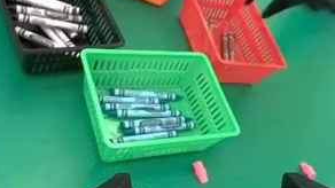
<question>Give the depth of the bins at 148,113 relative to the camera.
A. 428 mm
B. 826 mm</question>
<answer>A</answer>
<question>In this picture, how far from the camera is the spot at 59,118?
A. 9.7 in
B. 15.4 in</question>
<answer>B</answer>
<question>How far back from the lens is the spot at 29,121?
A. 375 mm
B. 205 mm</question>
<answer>A</answer>
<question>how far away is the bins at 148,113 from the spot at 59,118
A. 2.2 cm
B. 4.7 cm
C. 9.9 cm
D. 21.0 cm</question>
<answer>C</answer>
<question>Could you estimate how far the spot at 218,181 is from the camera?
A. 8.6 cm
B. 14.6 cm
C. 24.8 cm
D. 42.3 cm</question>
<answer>D</answer>
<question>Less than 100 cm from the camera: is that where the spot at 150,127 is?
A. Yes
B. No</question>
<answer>A</answer>
